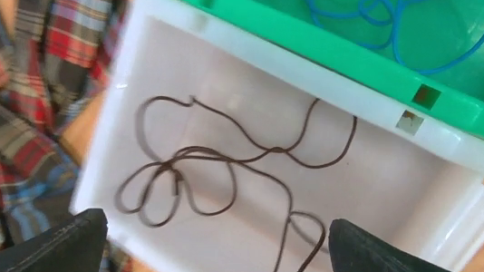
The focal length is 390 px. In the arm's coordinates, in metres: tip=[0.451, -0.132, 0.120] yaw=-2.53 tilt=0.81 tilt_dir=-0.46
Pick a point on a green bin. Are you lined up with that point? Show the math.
Green bin: pixel (334, 52)
Spot straight below the gripper: (291, 179)
Offset right in the image: about 0.036 m
Offset up in the image: about 0.064 m
Image right, in the arm's axes = (cos(yaw), sin(yaw)) = (cos(-2.53), sin(-2.53)) = (-0.819, -0.574)
Image up, in the arm's axes = (-sin(yaw), cos(yaw)) = (0.574, -0.819)
Move = offset right * image right + offset up * image up = 0.036 * (-0.819, -0.574) + 0.064 * (0.574, -0.819) = (0.007, -0.073) m
New position = tip + move = (0.451, -0.132) + (0.007, -0.073) = (0.458, -0.205) m
Length of the move = sqrt(0.007^2 + (-0.073)^2) = 0.073 m
Lined up (within 0.02 m)? 0.073 >= 0.02, so no
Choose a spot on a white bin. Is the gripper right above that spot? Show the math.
White bin: pixel (407, 188)
Spot straight below the gripper: (291, 179)
Offset right in the image: about 0.063 m
Offset up in the image: about 0.001 m
Image right, in the arm's axes = (cos(yaw), sin(yaw)) = (cos(-2.53), sin(-2.53)) = (-0.819, -0.574)
Image up, in the arm's axes = (-sin(yaw), cos(yaw)) = (0.574, -0.819)
Move = offset right * image right + offset up * image up = 0.063 * (-0.819, -0.574) + 0.001 * (0.574, -0.819) = (-0.051, -0.037) m
New position = tip + move = (0.451, -0.132) + (-0.051, -0.037) = (0.400, -0.169) m
Length of the move = sqrt((-0.051)^2 + (-0.037)^2) = 0.063 m
Lined up (within 0.02 m)? 0.063 >= 0.02, so no
